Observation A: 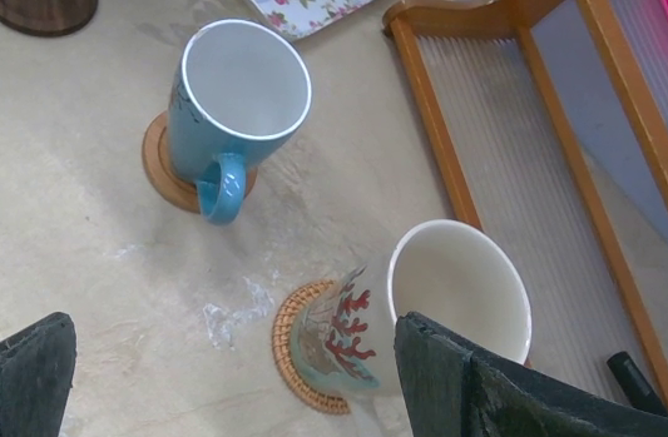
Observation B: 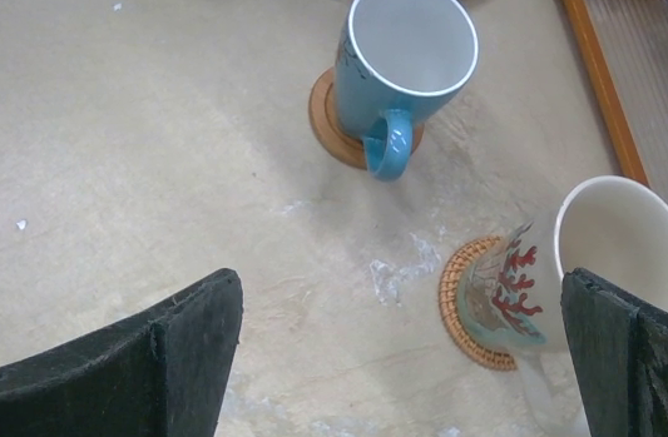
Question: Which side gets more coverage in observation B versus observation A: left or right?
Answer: left

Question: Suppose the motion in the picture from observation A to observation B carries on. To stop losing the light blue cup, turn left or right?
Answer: right

